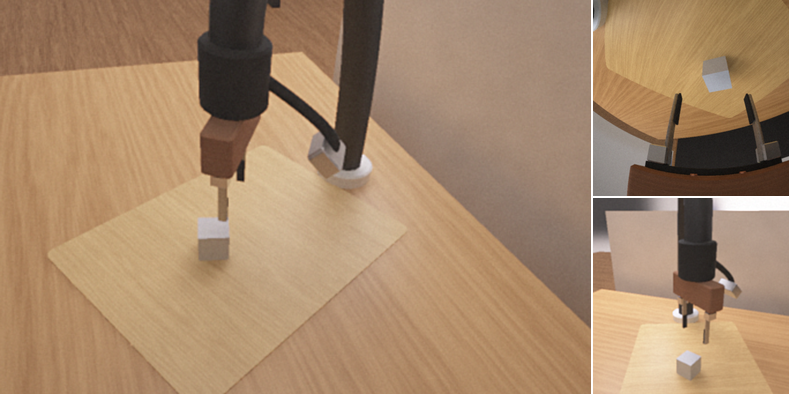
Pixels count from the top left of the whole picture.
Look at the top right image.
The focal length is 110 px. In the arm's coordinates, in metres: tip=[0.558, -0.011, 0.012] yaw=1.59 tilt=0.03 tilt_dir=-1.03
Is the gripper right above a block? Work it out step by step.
Block: at (716, 74)
Spot straight below the gripper: (712, 56)
Error right in the image ~ 0.006 m
Error up in the image ~ -0.006 m
Image right, in the arm's axes = (cos(yaw), sin(yaw)) = (cos(1.59), sin(1.59)) = (-0.019, 1.000)
Image up, in the arm's axes = (-sin(yaw), cos(yaw)) = (-1.000, -0.019)
Move = error right * image right + error up * image up = 0.006 * (-0.019, 1.000) + (-0.006) * (-1.000, -0.019) = (0.006, 0.006) m
Target = tip + move = (0.558, -0.011) + (0.006, 0.006) = (0.564, -0.005) m
Length of the move = sqrt(0.006**2 + 0.006**2) = 0.008 m
Lined up (within 0.02 m)? 0.008 < 0.02, so yes
